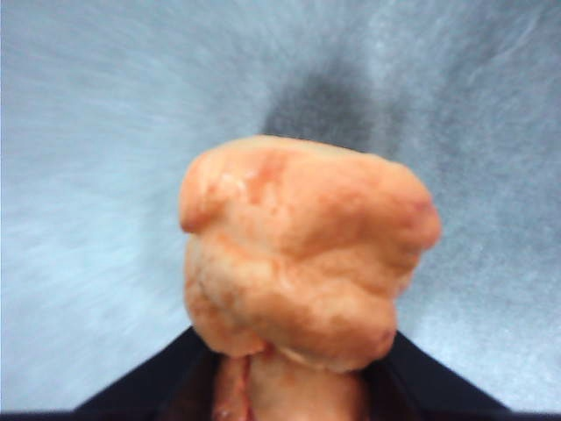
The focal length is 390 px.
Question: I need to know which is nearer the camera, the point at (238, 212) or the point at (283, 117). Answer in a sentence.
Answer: Of the point at (238, 212) and the point at (283, 117), the lower depth value goes to the point at (238, 212).

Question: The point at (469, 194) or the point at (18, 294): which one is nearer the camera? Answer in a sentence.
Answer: Checking the point at (469, 194) against the point at (18, 294), the one with less depth is the point at (469, 194).

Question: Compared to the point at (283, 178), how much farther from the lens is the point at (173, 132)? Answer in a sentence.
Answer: The point at (173, 132) is farther from the camera than the point at (283, 178) by 65 mm.

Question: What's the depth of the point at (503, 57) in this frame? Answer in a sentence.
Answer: From where the picture was taken, the point at (503, 57) is about 120 mm away.

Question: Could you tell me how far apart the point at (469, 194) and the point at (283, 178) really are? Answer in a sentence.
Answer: The actual distance between the point at (469, 194) and the point at (283, 178) is close to 88 mm.

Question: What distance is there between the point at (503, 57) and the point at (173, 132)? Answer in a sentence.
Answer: A straight line from the point at (503, 57) to the point at (173, 132) would be 108 mm long.

